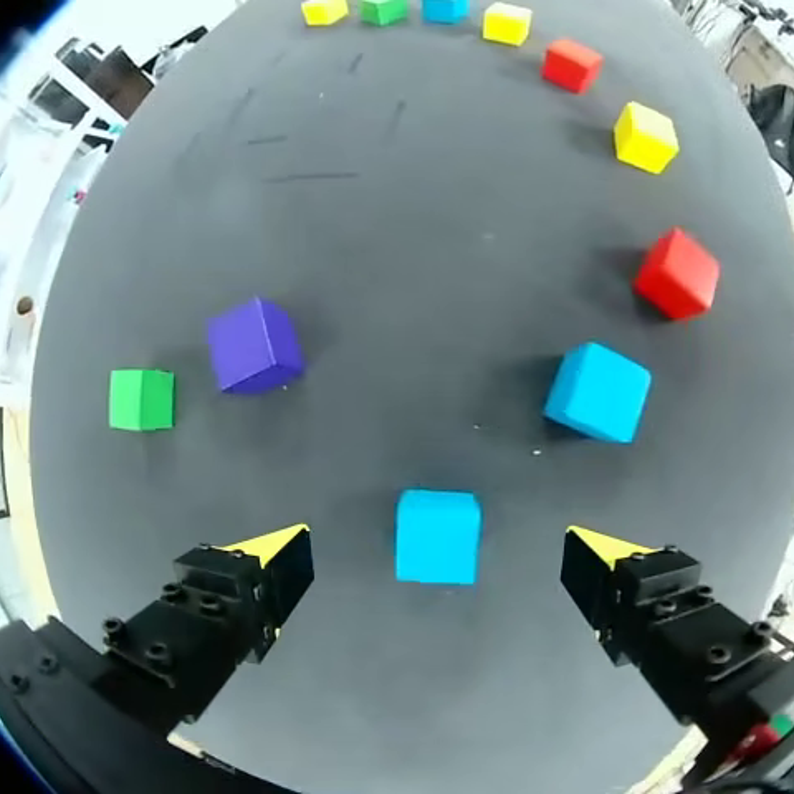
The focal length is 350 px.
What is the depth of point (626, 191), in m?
0.149
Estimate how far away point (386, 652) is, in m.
0.147
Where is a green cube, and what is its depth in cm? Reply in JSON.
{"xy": [143, 392], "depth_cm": 12.8}
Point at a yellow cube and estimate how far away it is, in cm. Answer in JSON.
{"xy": [645, 139], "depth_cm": 12.4}
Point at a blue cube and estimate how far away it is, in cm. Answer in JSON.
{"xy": [437, 521], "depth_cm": 11.8}
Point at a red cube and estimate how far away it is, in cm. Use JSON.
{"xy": [675, 280], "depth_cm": 11.9}
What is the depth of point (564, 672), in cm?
14.4
